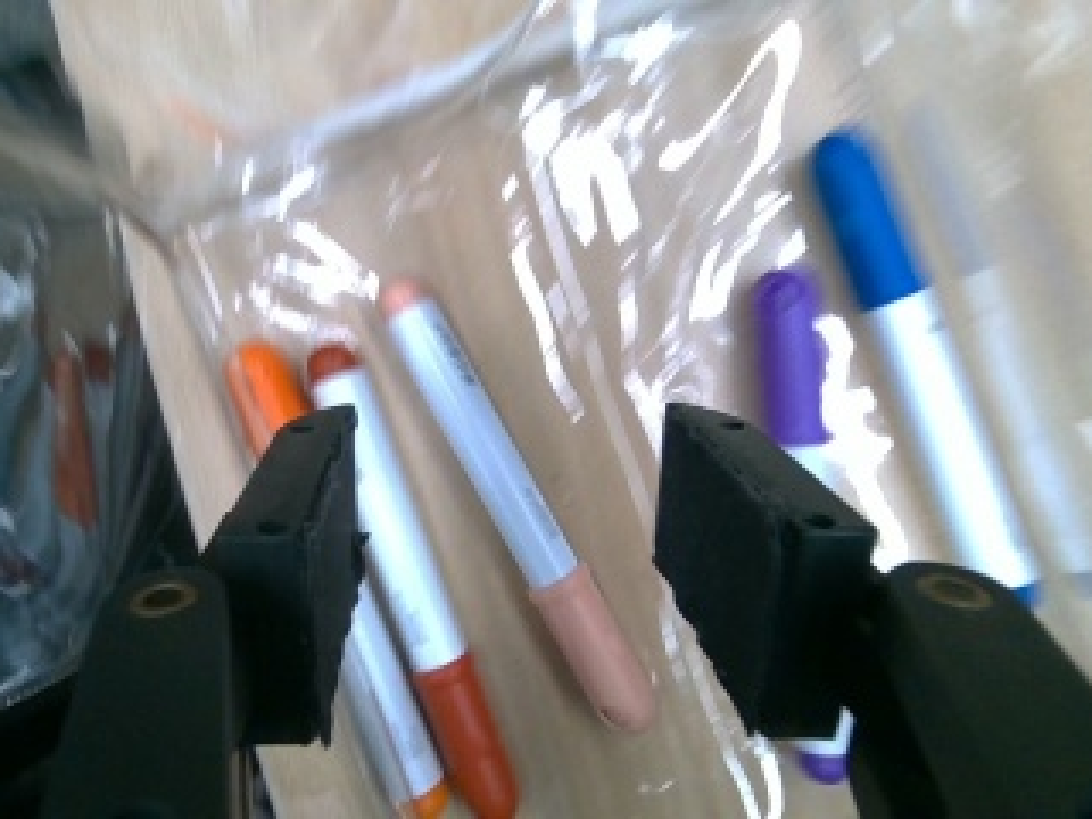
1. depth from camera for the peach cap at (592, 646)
19.7 cm
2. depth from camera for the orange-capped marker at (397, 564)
19.2 cm
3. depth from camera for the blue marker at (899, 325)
19.1 cm
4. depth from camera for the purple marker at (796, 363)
19.2 cm
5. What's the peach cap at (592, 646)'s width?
1.5 cm
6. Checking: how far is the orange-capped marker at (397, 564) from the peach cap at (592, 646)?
5.6 cm
